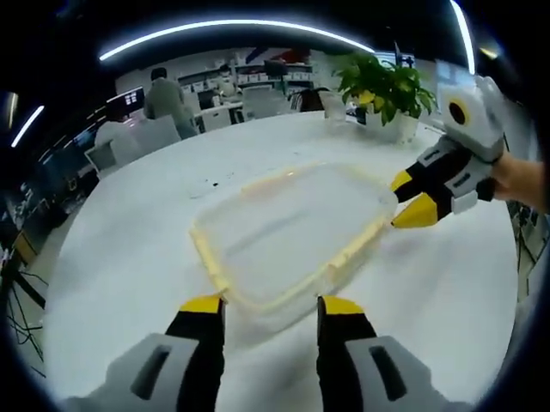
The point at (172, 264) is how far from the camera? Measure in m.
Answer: The point at (172, 264) sits about 0.199 m away.
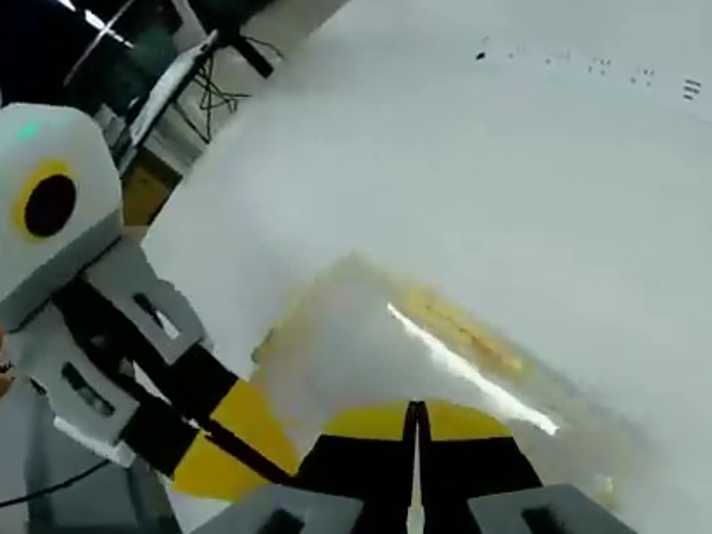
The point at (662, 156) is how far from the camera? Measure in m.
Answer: The point at (662, 156) sits about 0.168 m away.
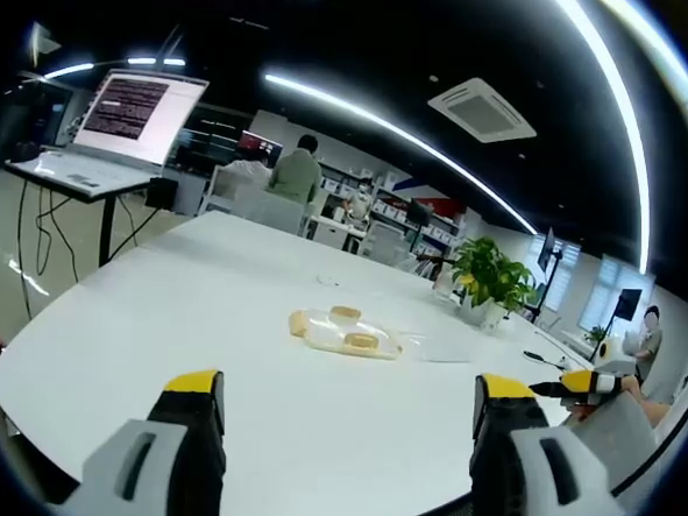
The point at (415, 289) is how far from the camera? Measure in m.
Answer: The point at (415, 289) sits about 1.032 m away.
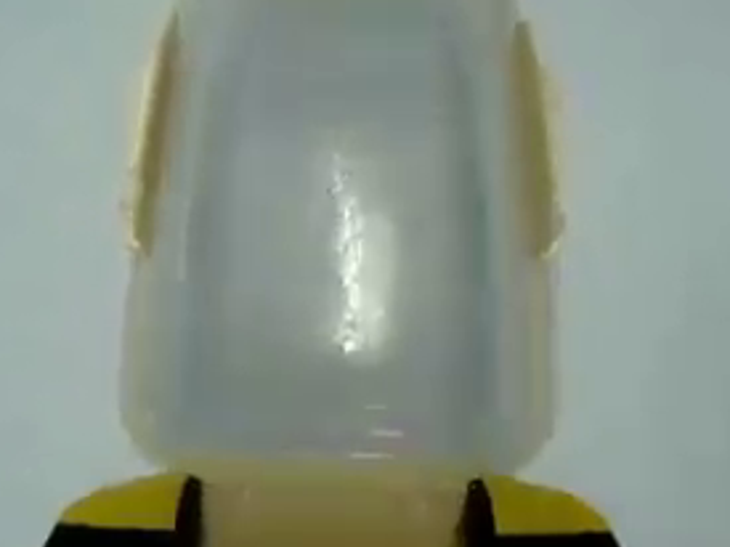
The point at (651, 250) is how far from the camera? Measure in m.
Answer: The point at (651, 250) sits about 0.217 m away.
